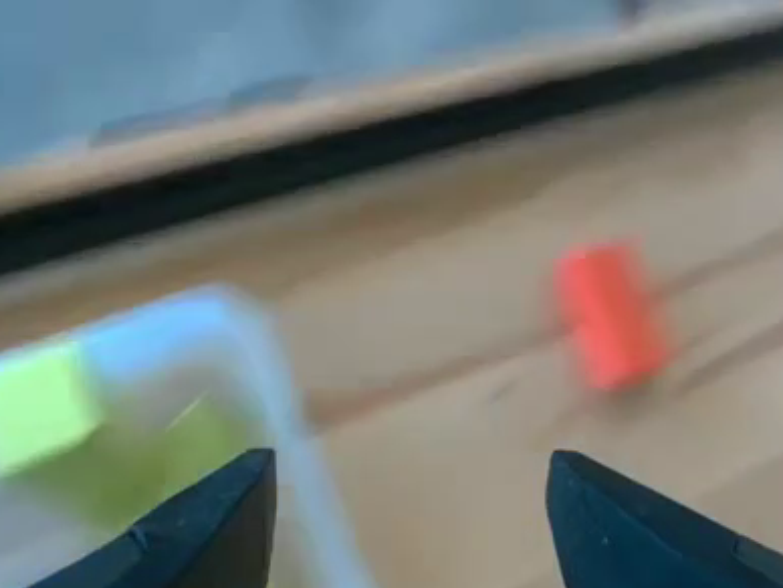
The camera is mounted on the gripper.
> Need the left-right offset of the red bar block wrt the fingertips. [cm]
9.7 right
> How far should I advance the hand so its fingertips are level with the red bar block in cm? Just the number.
18.3
